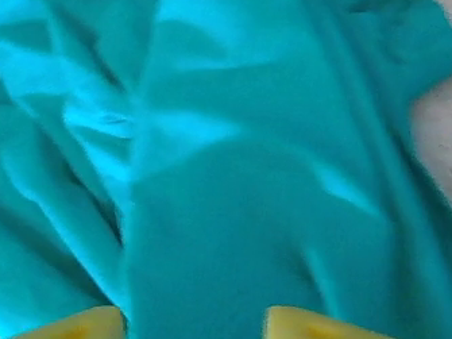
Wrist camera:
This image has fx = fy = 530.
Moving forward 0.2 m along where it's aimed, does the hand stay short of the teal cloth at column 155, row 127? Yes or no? no
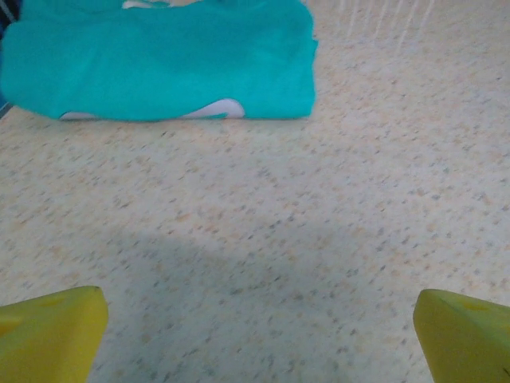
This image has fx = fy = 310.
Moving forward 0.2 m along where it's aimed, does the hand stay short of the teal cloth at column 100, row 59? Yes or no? no
